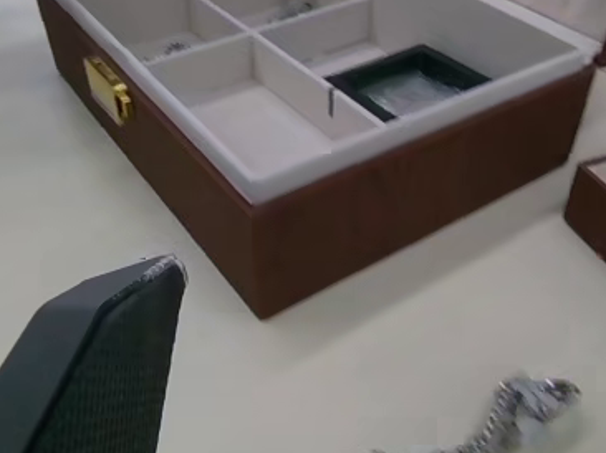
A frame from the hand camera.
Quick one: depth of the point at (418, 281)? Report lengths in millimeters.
244 millimeters
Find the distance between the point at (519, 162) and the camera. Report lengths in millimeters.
270 millimeters
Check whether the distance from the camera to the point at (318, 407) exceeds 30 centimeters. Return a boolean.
False
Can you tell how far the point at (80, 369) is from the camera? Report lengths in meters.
0.068 meters
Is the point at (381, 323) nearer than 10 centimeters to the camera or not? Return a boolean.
False
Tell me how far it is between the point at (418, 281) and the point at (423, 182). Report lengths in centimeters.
3.8 centimeters
